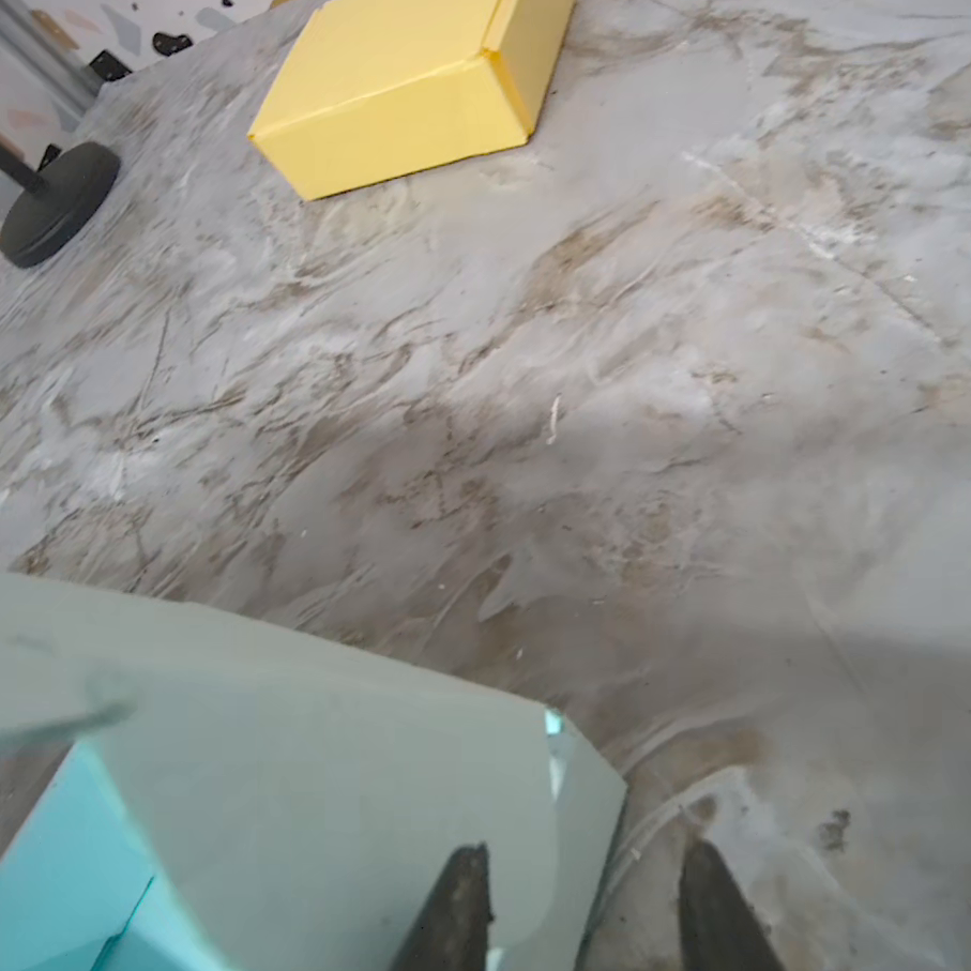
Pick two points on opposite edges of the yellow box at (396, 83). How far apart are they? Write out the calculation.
True span ~ 17.1 cm
Opposite edges: (255, 144), (569, 10)
Span in the image = sqrt((569 - 255)**2 + (144 - 10)**2) = 341 px
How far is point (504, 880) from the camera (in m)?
0.12
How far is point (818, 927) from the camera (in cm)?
15.3
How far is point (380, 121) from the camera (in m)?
0.34
